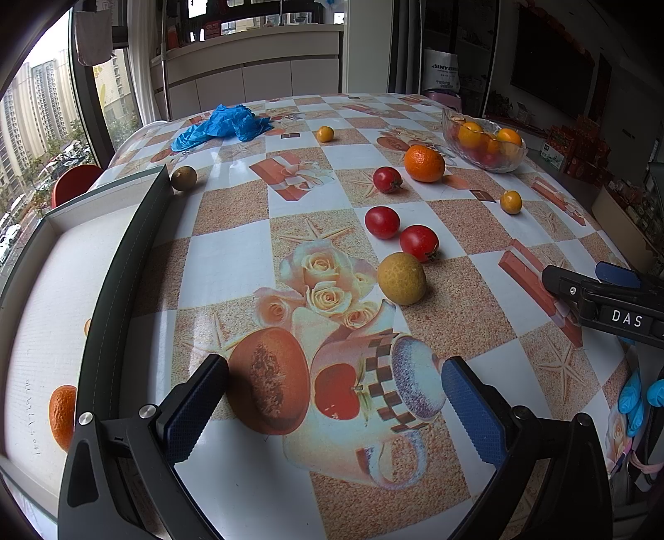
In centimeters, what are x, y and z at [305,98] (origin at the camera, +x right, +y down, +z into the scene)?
(-6.6, -42.0, 46.7)

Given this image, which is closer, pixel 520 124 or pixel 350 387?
pixel 350 387

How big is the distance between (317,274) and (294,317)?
3.1 centimetres

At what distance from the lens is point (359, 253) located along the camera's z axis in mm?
160

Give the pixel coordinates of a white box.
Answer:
(46, 316)

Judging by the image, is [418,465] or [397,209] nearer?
[418,465]

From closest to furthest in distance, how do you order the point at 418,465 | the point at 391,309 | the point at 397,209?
the point at 418,465 < the point at 391,309 < the point at 397,209

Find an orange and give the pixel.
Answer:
(62, 416)

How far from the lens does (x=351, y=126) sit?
0.324m

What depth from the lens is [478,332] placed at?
12.4 centimetres

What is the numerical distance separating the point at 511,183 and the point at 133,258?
1.275 ft

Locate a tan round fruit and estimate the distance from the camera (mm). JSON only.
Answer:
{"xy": [401, 278], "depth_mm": 122}

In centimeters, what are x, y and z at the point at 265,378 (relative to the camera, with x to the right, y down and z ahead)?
(-3.2, 4.3, 11.0)

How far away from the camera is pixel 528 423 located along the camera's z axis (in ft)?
0.174

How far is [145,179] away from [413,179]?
10.36 inches

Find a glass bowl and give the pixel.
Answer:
(515, 162)

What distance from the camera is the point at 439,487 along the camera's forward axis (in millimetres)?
77

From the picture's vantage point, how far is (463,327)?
12.6cm

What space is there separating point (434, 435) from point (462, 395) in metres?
0.026

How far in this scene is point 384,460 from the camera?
3.43 inches

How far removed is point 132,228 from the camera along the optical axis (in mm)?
132
